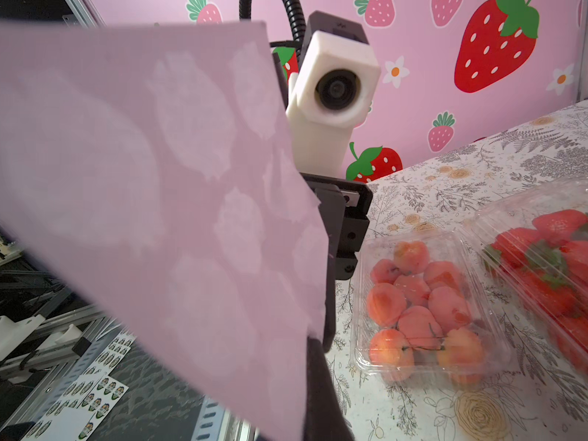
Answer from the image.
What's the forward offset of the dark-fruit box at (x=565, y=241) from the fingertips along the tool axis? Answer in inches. 6.0
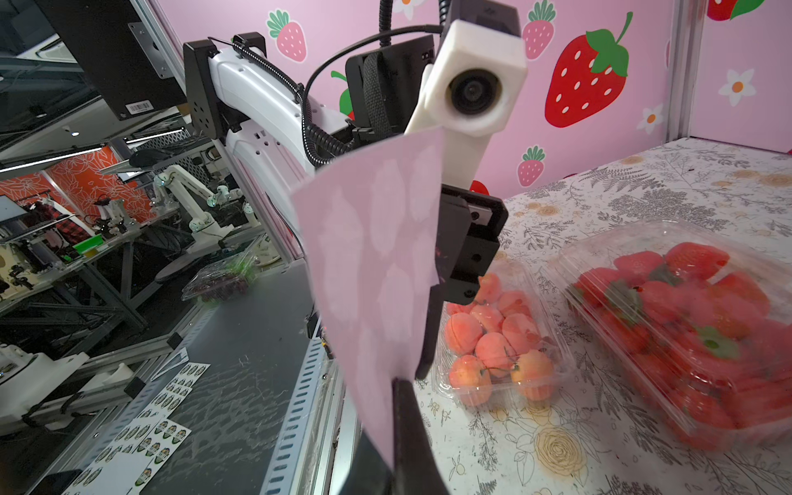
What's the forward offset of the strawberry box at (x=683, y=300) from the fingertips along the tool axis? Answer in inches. 5.8
